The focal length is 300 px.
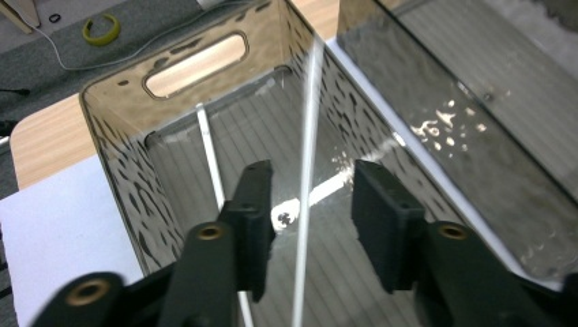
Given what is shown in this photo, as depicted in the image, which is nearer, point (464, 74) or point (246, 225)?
point (246, 225)

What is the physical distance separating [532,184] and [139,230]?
0.22 m

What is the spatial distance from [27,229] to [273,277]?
20.5cm

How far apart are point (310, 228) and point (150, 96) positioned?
0.16 meters

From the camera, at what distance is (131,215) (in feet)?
0.54

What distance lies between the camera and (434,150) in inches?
9.01

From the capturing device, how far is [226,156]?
0.812ft

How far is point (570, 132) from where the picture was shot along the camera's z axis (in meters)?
0.24

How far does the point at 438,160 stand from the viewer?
0.23 metres

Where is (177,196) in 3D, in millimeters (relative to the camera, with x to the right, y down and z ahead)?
(-90, 27, 238)

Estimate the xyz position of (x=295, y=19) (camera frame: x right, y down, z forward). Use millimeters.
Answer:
(4, -102, 207)

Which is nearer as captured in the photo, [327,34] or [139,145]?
[139,145]

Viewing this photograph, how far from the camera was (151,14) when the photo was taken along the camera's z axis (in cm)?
124.5

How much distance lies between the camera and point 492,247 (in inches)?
8.33

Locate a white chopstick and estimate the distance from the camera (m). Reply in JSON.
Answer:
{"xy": [311, 102], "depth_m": 0.257}

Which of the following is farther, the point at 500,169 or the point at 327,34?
the point at 327,34

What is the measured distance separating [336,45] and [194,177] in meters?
0.18

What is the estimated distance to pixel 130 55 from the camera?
3.848 ft
